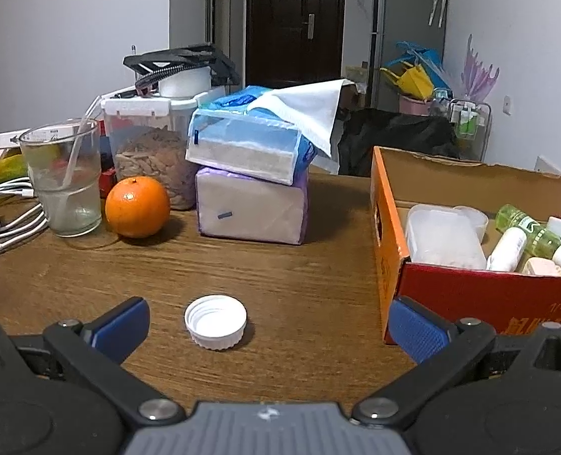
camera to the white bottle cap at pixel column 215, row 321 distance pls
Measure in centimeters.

23.9 centimeters

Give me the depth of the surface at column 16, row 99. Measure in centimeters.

248.4 centimeters

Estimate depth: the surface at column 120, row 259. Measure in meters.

0.315 meters

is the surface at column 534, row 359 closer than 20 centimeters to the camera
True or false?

true

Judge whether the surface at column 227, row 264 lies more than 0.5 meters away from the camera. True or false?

false

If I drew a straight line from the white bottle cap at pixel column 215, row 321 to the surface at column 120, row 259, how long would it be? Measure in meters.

0.130 meters

